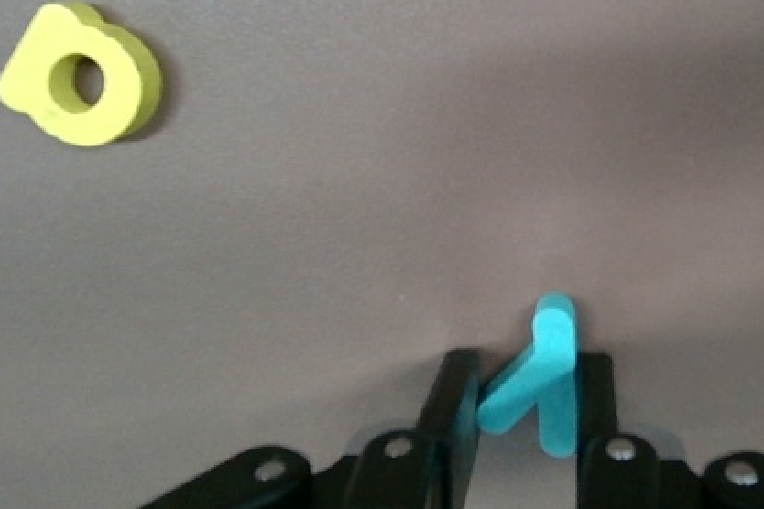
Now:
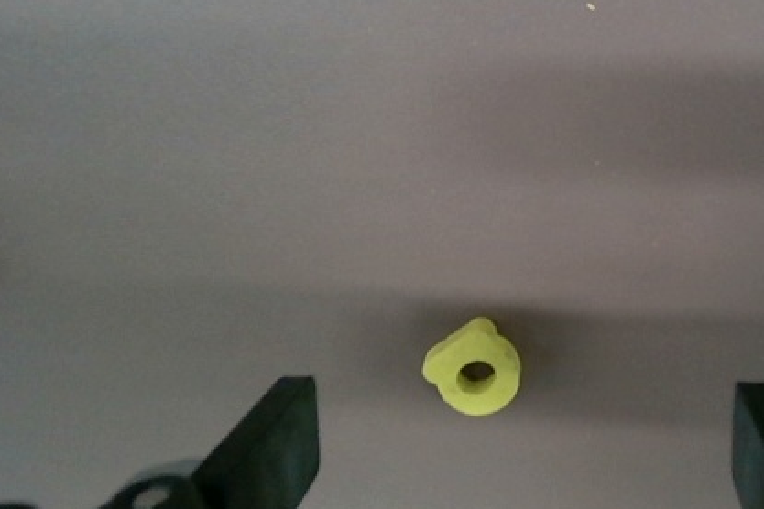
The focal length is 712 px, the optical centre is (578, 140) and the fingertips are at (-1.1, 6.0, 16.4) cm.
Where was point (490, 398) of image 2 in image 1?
[103, 117]
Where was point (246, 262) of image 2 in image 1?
out of view
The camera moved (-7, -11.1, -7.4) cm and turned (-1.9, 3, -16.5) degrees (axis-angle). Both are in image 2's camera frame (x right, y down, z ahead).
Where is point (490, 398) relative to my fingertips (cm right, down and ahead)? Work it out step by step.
Match in image 1: (103, 117)
Lens distortion: small
Corrected for the turn = (103, 117) rotated by (1.9, -3, 16.5) degrees = (76, -53)
Disparity in y = -53 - 398 = -451 px
Pixels from centre = -53 - 140 = -193 px
Depth = (focal length * move down - pixels from centre * move ahead) / disparity = (712 * (-11.1) - (-193) * (-7.4)) / (-451) = (-7903.2 - 1428.2) / (-451) = -9331.4 / (-451) = 20.7 cm
Right of the camera = (x - centre x) * depth / focal length = (490 - 578) * 20.7 / 712 = -2.6 cm
Down from the camera = (y - centre y) * depth / focal length = (398 - 140) * 20.7 / 712 = 7.5 cm
Offset = (right, down, depth) - fingertips = (-2.6, 7.5, 20.7) - (-1.1, 6.0, 16.4) = (-1.5, 1.5, 4.3) cm
Would closing now pinch that exact spot? no
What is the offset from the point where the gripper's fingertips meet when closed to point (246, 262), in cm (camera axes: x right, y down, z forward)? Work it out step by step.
Match in image 1: out of view, so can't triangulate
Estimated depth ~ 20.6 cm
Right of the camera = (x - centre x) * depth / focal length = (246 - 578) * 20.6 / 712 = -9.6 cm
Down from the camera = (y - centre y) * depth / focal length = (262 - 140) * 20.6 / 712 = 3.5 cm
Offset = (right, down, depth) - fingertips = (-9.6, 3.5, 20.6) - (-1.1, 6.0, 16.4) = (-8.5, -2.5, 4.2) cm
Would closing now pinch that exact spot? no
